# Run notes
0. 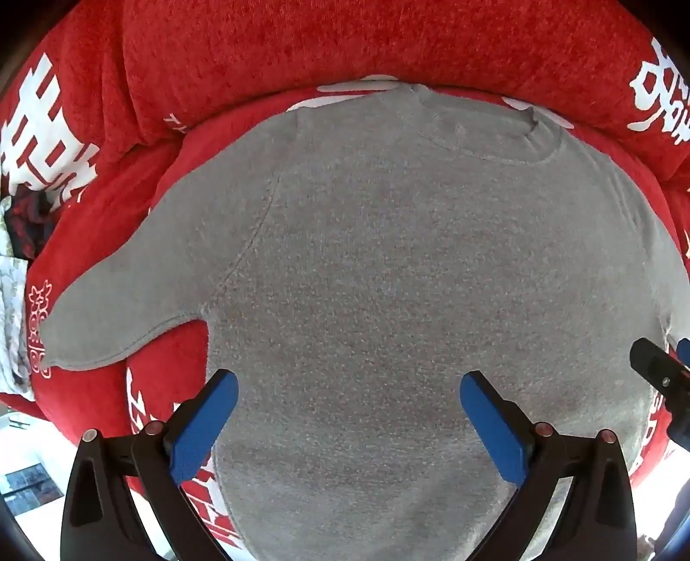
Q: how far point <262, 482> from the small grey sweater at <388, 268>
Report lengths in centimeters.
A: 15.5 cm
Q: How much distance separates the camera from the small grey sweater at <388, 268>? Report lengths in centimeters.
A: 15.0 cm
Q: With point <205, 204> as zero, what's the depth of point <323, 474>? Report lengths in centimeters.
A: -5.5 cm
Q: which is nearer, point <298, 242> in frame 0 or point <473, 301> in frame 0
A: Point <473, 301> in frame 0
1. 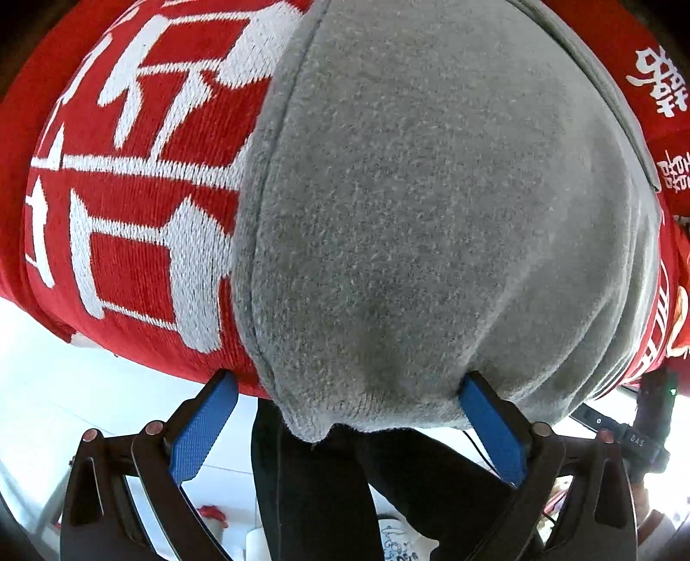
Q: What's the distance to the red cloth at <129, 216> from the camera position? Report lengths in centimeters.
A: 7.8 cm
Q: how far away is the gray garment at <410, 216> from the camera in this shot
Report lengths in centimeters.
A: 8.0 cm
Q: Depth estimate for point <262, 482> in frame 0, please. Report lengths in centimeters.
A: 13.1 cm
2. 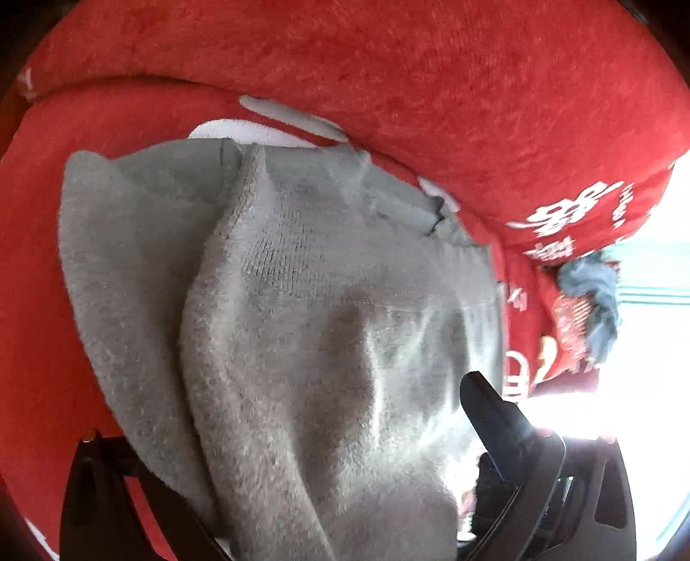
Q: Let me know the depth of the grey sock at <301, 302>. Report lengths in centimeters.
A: 13.9 cm
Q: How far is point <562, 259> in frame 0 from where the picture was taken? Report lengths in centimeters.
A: 13.0 cm
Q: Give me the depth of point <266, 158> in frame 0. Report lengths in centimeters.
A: 17.5 cm
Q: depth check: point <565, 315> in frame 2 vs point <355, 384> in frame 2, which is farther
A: Point <565, 315> in frame 2
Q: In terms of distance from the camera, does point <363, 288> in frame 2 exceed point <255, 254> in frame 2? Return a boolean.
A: True
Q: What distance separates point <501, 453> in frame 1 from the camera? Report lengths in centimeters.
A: 6.7 cm
